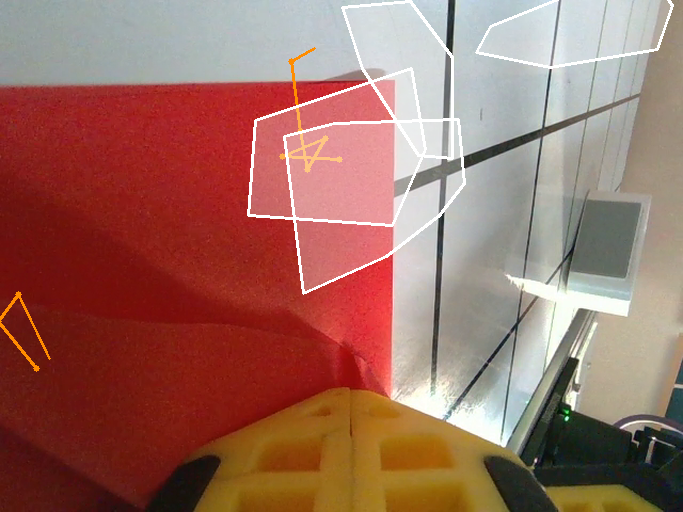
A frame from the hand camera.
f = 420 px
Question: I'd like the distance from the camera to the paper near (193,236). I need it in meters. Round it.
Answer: 0.06 meters.

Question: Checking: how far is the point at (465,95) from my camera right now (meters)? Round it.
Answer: It's 0.12 meters away.

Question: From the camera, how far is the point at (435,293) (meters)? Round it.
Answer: Its depth is about 0.13 meters.

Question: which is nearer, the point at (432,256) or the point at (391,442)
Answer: The point at (391,442), by the look of it.

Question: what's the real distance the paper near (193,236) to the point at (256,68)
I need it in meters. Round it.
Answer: My estimate is 0.03 meters.

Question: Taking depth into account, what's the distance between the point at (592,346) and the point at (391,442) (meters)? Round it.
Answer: That's roughly 0.70 meters.

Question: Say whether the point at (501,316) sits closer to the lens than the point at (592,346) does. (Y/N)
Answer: Y

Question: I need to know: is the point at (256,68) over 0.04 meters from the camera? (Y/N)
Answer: Y

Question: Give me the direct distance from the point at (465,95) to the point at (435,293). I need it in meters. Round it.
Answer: Close to 0.06 meters.

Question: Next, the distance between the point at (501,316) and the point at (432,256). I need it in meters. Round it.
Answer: 0.09 meters

